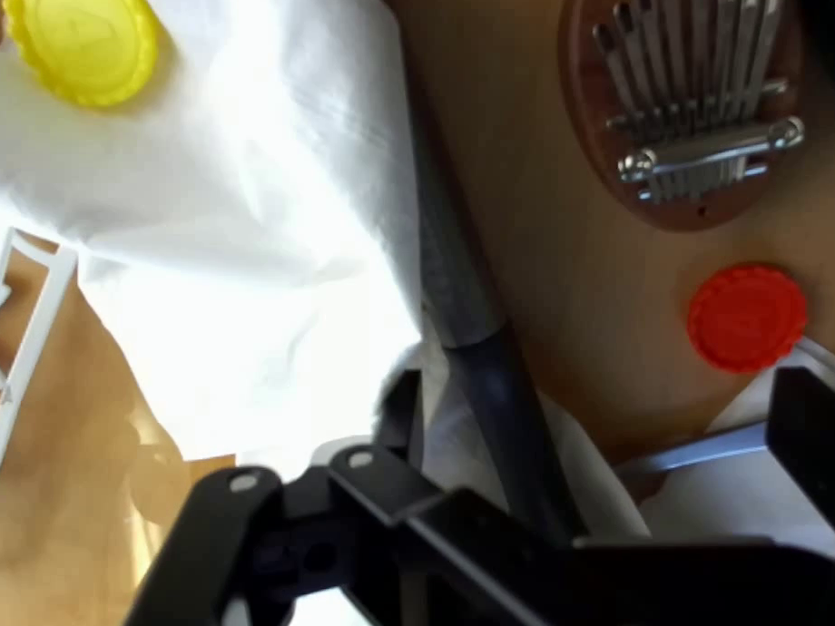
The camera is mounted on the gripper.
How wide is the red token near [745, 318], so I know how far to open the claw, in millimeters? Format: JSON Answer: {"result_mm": 32}
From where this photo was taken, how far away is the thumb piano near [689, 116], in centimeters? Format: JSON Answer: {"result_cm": 14.9}
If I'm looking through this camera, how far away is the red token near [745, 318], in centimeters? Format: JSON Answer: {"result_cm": 18.5}
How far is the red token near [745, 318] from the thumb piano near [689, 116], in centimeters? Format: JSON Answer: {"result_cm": 6.4}
